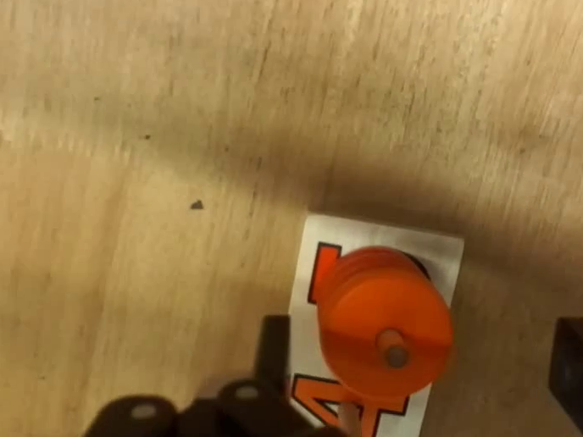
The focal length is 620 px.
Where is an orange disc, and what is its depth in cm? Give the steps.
Pixel: (385, 314)
Edge pixels: (320, 329), (449, 316)
Size in pixels = sqrt((449 - 320)^2 + (329 - 316)^2) = 130 px
Actual size ≈ 3.6 cm
Depth = focal length * actual size / size in pixels = 620 * 3.6 / 130 = 17.2 cm
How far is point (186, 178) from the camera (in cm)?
21.1
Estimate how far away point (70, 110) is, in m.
0.205
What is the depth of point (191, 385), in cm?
22.8
